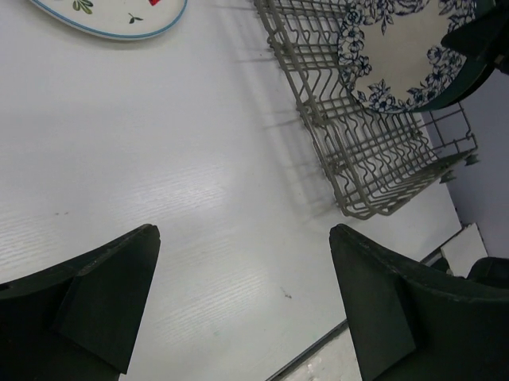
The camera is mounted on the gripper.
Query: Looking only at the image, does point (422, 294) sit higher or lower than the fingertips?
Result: Lower.
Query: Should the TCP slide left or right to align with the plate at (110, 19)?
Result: left
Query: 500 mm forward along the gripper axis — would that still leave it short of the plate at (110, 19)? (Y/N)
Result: N.
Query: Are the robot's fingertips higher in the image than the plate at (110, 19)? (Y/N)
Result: N.
